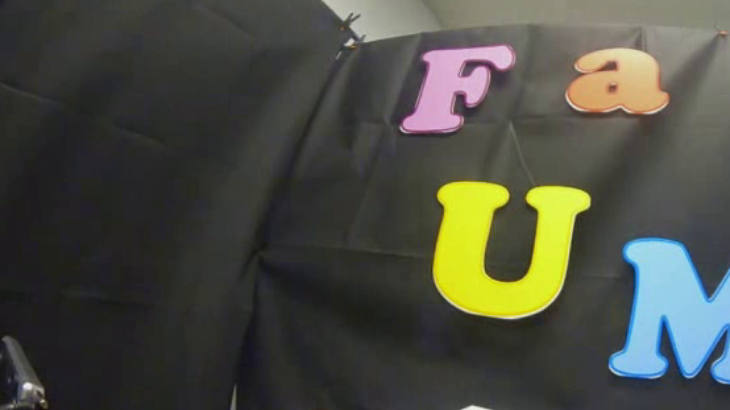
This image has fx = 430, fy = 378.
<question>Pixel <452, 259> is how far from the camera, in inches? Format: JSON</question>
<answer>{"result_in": 35.4}</answer>
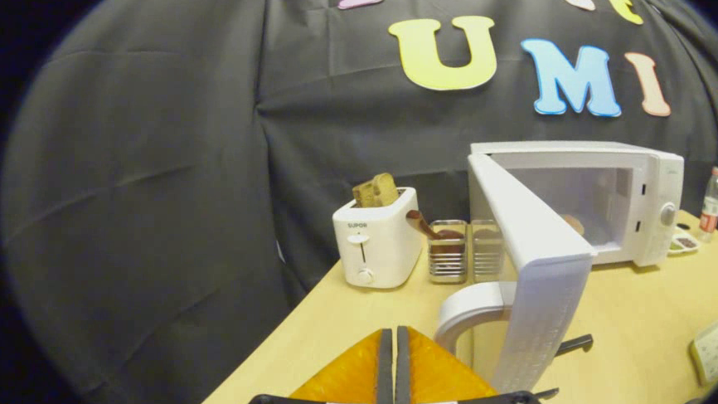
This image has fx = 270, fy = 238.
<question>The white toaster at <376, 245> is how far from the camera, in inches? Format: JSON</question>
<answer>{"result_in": 18.9}</answer>
